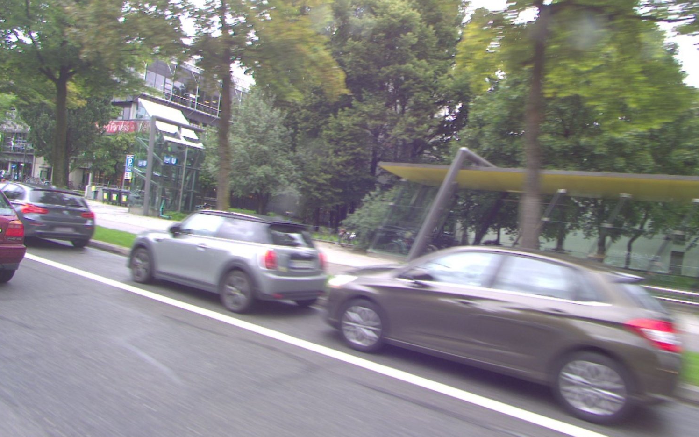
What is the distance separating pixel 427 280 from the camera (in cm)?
526

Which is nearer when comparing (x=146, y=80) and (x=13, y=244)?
(x=13, y=244)

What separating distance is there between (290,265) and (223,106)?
6222 millimetres

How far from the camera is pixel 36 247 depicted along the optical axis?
20.9 feet

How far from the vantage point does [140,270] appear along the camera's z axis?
8.35m

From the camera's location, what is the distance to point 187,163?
30268mm

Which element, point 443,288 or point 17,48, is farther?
point 17,48

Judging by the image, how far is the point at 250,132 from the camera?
27.2 meters

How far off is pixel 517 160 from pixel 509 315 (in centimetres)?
1761

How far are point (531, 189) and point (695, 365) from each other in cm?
338

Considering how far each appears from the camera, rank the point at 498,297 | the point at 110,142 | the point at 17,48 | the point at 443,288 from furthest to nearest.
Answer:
the point at 110,142 > the point at 17,48 > the point at 443,288 > the point at 498,297

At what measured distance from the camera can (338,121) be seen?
93.1ft

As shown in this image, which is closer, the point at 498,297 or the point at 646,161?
the point at 498,297

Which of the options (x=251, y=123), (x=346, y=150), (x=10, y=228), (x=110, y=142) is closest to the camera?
(x=10, y=228)

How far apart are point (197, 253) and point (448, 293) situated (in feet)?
14.0

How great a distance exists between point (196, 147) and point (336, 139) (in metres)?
8.63

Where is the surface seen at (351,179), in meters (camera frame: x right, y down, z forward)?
(0.18, -2.29, 28.30)

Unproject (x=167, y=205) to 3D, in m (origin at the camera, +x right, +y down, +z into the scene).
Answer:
(-11.62, -0.80, 30.79)

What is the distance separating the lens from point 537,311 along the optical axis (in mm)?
4455

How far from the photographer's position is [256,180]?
84.9 ft

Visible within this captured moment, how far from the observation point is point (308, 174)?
28.1 metres

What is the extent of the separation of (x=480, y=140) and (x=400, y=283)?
57.2 feet

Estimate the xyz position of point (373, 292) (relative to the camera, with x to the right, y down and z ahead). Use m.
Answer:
(0.30, 0.86, 5.55)
